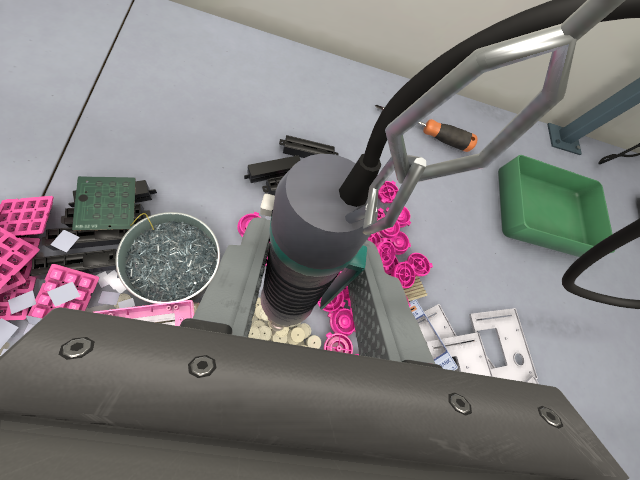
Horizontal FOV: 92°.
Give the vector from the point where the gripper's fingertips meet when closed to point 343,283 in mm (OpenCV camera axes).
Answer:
(15, 17, -9)

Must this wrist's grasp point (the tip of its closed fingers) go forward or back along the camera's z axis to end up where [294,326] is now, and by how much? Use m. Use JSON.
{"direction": "forward", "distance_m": 0.259}

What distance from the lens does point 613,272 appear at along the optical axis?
608mm

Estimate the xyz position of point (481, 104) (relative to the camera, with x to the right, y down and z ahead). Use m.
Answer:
(0.345, -0.289, 0.663)

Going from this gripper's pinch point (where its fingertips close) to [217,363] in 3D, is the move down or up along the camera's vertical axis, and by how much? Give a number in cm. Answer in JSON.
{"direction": "down", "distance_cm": 1.9}

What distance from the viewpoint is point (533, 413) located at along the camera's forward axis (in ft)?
0.212

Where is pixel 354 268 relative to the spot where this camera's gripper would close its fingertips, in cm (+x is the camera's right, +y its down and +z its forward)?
(1.8, 0.8, -2.8)

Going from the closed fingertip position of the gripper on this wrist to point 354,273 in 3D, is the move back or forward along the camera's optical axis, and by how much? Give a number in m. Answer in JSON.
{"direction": "back", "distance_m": 0.022}

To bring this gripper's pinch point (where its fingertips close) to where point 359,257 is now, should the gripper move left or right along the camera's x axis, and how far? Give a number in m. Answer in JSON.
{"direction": "right", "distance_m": 0.020}

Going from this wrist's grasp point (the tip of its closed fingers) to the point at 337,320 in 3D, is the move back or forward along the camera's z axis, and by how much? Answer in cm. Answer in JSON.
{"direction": "forward", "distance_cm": 27.0}

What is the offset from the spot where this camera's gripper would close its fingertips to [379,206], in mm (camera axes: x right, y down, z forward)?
(102, -59, 359)

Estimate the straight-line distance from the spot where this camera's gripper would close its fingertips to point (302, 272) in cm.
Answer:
4.7

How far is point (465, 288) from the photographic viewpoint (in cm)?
50.5

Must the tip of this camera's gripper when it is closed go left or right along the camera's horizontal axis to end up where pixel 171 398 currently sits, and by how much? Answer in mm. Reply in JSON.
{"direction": "left", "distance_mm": 19}

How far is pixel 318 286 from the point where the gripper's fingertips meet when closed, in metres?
0.032

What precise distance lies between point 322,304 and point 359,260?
2.43 inches

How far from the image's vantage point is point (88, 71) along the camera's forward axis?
451mm

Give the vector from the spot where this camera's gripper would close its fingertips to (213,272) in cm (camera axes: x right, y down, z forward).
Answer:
(-13.0, 3.8, 23.9)
